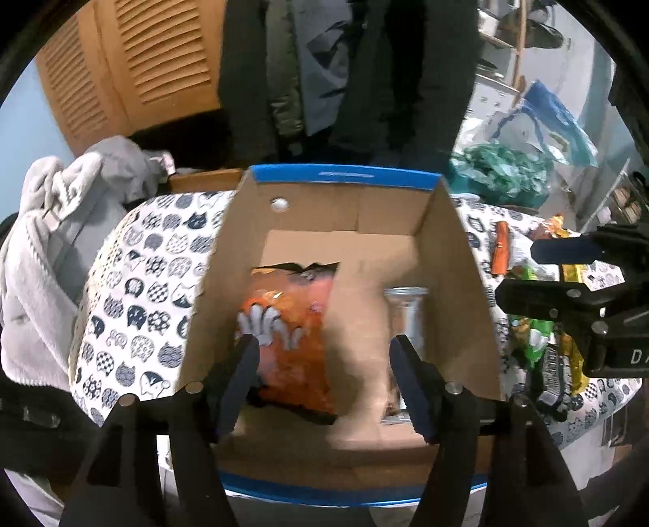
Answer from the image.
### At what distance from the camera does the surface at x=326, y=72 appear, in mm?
387

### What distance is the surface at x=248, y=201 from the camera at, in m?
0.265

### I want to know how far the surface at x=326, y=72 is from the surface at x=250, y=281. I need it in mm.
444

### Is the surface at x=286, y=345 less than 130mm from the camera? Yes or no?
no

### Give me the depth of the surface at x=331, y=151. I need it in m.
0.544

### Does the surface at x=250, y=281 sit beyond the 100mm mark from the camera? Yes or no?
yes

